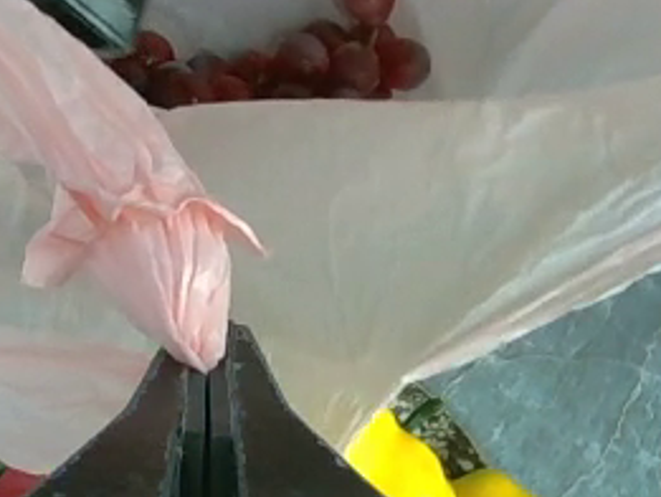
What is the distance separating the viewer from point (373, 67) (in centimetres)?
34.8

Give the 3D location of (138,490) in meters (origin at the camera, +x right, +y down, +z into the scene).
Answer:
(-0.017, 0.021, 0.086)

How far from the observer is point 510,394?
431 mm

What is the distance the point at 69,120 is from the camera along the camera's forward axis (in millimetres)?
150

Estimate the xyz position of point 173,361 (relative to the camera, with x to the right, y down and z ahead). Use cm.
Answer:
(-2.1, 1.5, 12.9)

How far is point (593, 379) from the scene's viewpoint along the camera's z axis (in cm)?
45.0

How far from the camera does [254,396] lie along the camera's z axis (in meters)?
0.115

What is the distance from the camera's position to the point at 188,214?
138 mm

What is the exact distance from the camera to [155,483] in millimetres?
88

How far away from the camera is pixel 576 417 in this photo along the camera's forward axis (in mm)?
445

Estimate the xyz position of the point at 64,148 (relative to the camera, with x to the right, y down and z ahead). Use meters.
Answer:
(-0.041, -0.015, 0.148)

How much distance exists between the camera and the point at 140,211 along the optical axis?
0.456ft

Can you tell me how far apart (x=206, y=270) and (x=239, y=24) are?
24.3 cm
